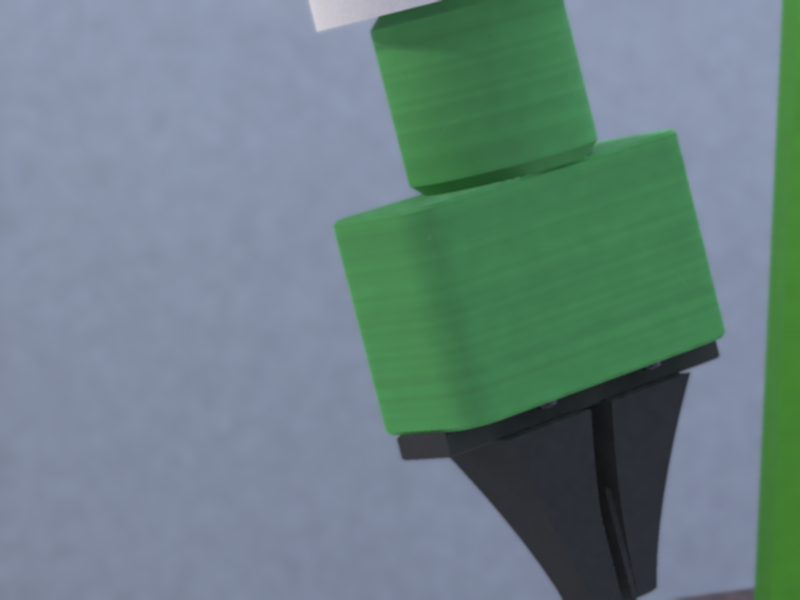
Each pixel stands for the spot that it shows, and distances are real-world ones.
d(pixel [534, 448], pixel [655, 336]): 1.7 inches
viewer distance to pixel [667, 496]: 180.0 inches
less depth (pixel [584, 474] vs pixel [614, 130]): Pixel [584, 474]
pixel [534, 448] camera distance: 28.8 inches
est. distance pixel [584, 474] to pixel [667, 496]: 151.6 inches
